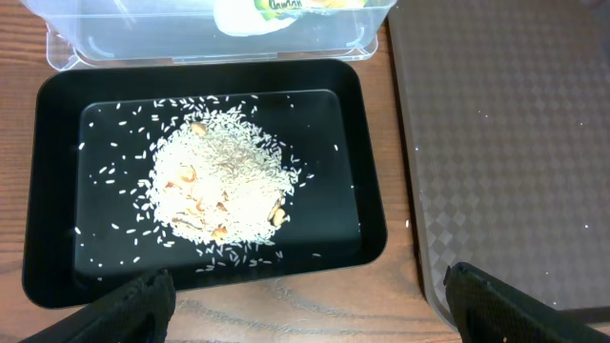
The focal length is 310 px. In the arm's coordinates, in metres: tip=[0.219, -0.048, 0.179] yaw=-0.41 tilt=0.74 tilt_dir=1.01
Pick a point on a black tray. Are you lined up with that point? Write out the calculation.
Black tray: at (376, 229)
Going straight down, the gripper lands at: (276, 265)
Offset right in the image ≈ 0.086 m
Offset up in the image ≈ 0.032 m
Image right, in the arm's axes = (cos(yaw), sin(yaw)) = (cos(-0.41), sin(-0.41)) = (0.917, -0.399)
Image up, in the arm's axes = (-sin(yaw), cos(yaw)) = (0.399, 0.917)
Move = offset right · image right + offset up · image up = 0.086 · (0.917, -0.399) + 0.032 · (0.399, 0.917) = (0.092, -0.005) m
Target = tip + move = (0.219, -0.048) + (0.092, -0.005) = (0.311, -0.053) m
Length of the move = √(0.092² + (-0.005)²) = 0.092 m
Lined up (within 0.02 m)? 0.092 ≥ 0.02, so no
